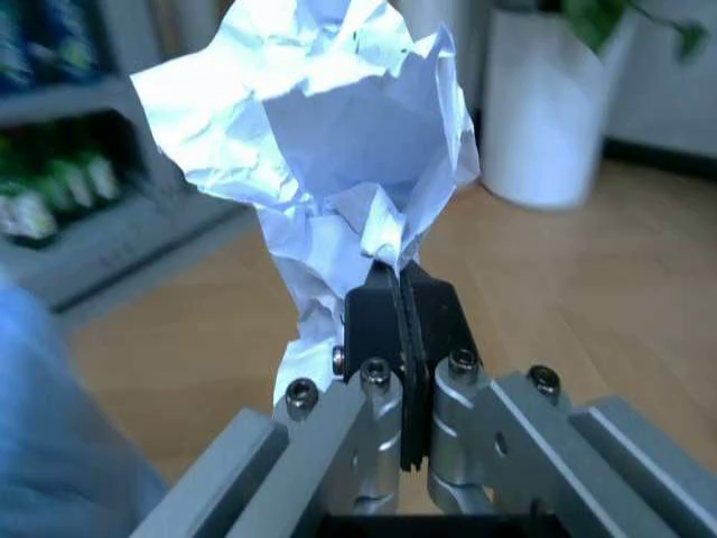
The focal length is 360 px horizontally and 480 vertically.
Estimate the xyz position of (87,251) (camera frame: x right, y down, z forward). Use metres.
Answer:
(-0.652, -0.038, 0.871)

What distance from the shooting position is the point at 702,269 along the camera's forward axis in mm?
855

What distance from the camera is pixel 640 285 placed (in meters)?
0.831

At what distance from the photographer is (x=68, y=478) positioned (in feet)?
0.574

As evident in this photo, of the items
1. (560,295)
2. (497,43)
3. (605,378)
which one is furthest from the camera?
(497,43)

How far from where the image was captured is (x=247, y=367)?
0.720m

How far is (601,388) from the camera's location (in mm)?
643

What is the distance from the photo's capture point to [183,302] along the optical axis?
34.43 inches

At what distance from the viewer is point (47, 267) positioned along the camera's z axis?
32.38 inches

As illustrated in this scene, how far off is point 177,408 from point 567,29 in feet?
3.664

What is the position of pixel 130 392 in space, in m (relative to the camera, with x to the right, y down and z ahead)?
(-0.429, 0.174, 0.684)

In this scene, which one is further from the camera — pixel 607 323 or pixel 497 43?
pixel 497 43

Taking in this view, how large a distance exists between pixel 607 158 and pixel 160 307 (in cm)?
154.1

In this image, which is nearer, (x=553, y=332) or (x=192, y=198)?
(x=553, y=332)

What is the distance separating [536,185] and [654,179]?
0.468 meters

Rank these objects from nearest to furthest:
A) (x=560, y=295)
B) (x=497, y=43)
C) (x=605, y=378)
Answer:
(x=605, y=378) < (x=560, y=295) < (x=497, y=43)

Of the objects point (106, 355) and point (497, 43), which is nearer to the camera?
point (106, 355)

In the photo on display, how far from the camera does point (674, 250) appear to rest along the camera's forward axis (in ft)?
2.995

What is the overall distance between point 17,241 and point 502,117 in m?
1.339

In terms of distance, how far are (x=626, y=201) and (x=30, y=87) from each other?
1.670 m

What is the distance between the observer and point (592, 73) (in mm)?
951

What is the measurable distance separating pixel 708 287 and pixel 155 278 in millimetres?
1347

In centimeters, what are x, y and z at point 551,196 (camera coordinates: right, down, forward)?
(60.8, -17.4, 109.8)
